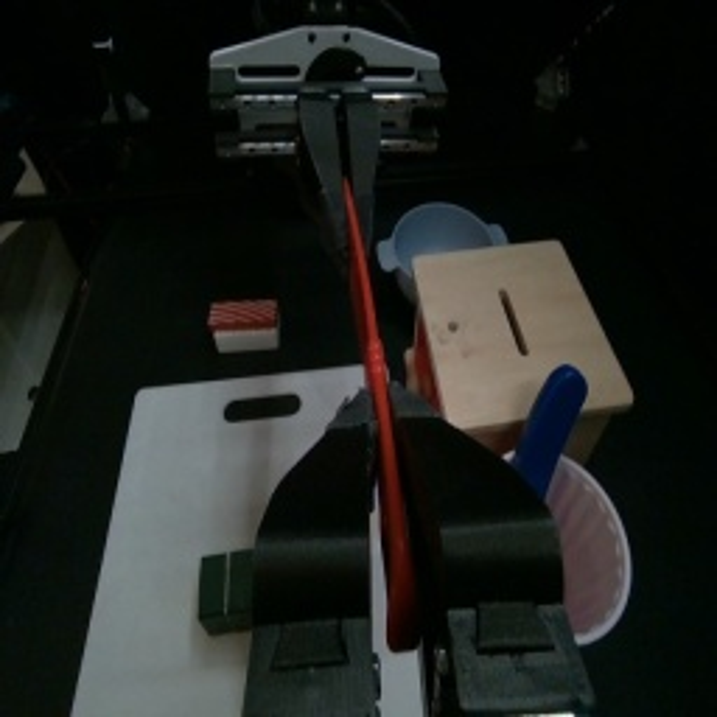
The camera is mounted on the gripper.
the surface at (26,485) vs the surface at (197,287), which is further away surface at (197,287)
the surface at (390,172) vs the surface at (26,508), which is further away surface at (390,172)
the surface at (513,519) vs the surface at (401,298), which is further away surface at (401,298)
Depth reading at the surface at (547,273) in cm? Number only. 36
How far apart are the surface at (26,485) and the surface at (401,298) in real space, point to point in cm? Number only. 39
